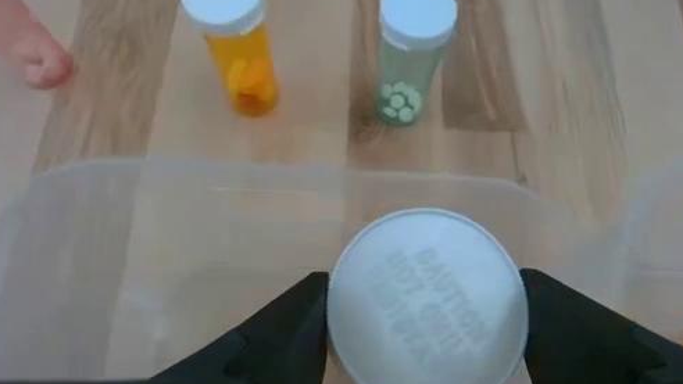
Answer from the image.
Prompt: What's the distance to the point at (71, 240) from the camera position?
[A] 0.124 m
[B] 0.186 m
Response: B

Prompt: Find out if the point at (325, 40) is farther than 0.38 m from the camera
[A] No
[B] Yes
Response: A

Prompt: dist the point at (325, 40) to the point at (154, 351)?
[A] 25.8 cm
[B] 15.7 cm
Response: B

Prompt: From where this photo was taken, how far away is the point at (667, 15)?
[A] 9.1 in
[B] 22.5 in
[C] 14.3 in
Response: A

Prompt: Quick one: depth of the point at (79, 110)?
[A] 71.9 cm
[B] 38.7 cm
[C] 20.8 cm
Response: C

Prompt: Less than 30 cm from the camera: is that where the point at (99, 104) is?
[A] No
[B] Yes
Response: B

